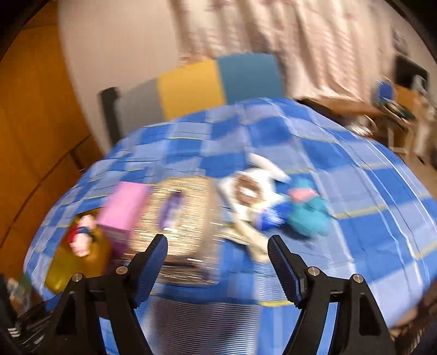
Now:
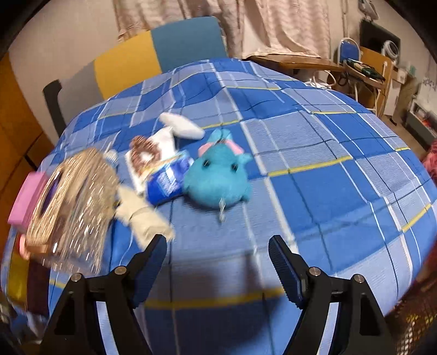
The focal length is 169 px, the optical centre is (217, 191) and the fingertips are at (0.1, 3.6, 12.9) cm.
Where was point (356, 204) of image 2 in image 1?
[387, 239]
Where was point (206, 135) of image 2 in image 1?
[291, 180]
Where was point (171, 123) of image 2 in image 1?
[266, 166]
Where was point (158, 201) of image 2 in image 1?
[265, 229]
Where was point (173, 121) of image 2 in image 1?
[267, 165]
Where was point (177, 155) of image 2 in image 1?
[283, 197]
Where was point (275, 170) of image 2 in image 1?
[339, 212]
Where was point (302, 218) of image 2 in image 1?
[356, 246]
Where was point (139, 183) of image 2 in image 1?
[245, 212]
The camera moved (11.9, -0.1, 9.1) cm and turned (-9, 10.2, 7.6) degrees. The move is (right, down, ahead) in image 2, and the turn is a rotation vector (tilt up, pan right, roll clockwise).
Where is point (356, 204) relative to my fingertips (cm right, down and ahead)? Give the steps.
Same point in image 1: (387, 239)
Lens distortion: too large to triangulate
Estimated depth ≈ 17.1 cm
Right of the camera ≈ 18.9 cm
Down from the camera ≈ 1.8 cm
From the fingertips = (right, down, depth) − fingertips = (18.9, 1.8, 17.1) − (0.1, 3.6, 12.9) = (18.8, -1.8, 4.2) cm
Between the fingers? no
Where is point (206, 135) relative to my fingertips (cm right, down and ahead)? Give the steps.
Same point in image 1: (291, 180)
Lens distortion: too large to triangulate
Estimated depth ≈ 31.6 cm
Right of the camera ≈ -2.1 cm
Down from the camera ≈ -10.8 cm
From the fingertips = (right, down, depth) − fingertips = (-2.1, -10.8, 31.6) − (0.1, 3.6, 12.9) = (-2.2, -14.4, 18.7) cm
Between the fingers? no
